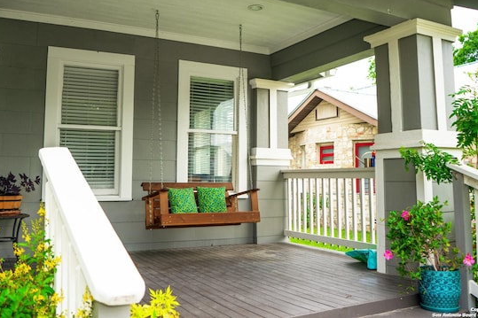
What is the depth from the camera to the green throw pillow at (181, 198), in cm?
498.0
